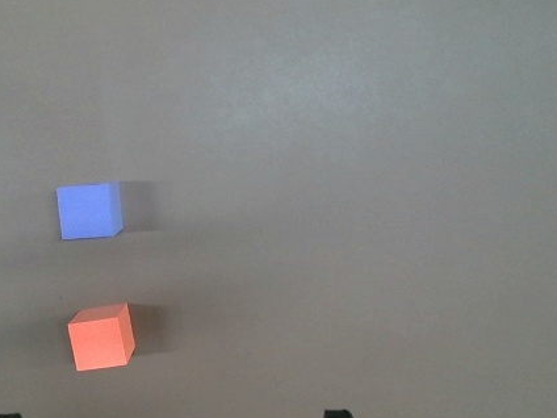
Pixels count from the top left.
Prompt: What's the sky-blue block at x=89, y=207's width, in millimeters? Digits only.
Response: 70

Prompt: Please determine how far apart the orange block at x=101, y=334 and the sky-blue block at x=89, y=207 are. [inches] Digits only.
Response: 6.0

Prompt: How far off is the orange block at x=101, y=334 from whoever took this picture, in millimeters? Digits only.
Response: 603

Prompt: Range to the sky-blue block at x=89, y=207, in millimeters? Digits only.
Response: 578

